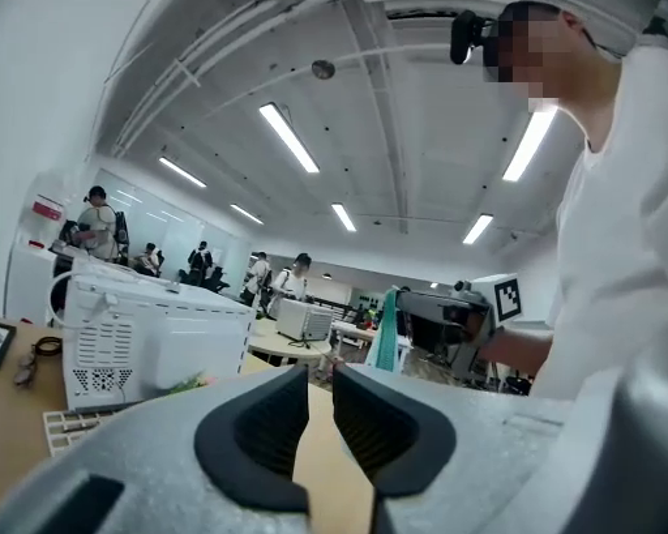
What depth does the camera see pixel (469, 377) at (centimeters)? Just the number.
23.8
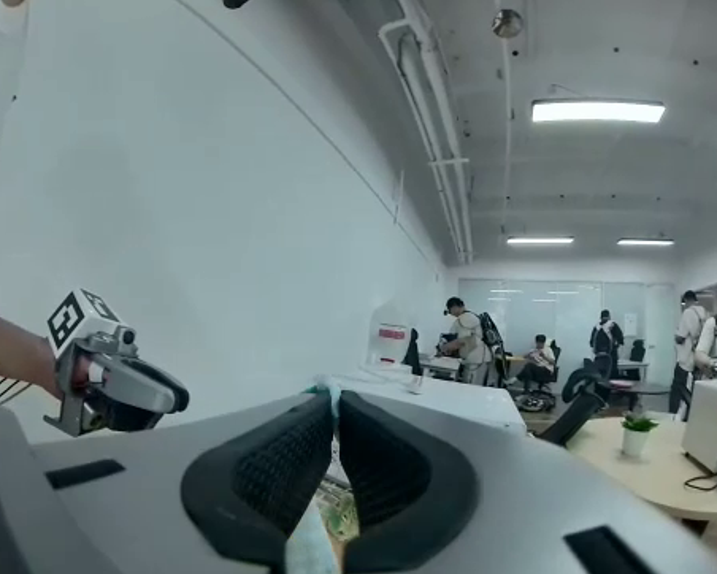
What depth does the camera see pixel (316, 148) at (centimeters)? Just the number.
114.8
